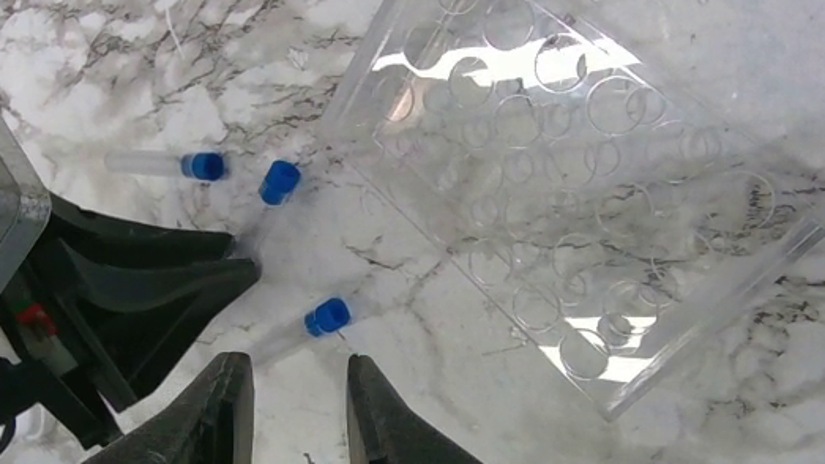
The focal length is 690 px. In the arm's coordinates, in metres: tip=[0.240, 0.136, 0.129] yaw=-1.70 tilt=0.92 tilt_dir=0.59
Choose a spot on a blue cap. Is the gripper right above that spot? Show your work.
Blue cap: at (283, 174)
Spot straight below the gripper: (532, 276)
Offset right in the image ≈ -0.108 m
Offset up in the image ≈ 0.030 m
Image right, in the arm's axes = (cos(yaw), sin(yaw)) = (cos(-1.70), sin(-1.70)) = (-0.129, -0.992)
Image up, in the arm's axes = (-sin(yaw), cos(yaw)) = (0.992, -0.129)
Move = offset right * image right + offset up * image up = -0.108 * (-0.129, -0.992) + 0.030 * (0.992, -0.129) = (0.044, 0.103) m
Goal = tip + move = (0.240, 0.136) + (0.044, 0.103) = (0.284, 0.239) m
Distance to move = sqrt(0.044^2 + 0.103^2) = 0.112 m
Lined up (within 0.02 m)? 0.112 >= 0.02, so no
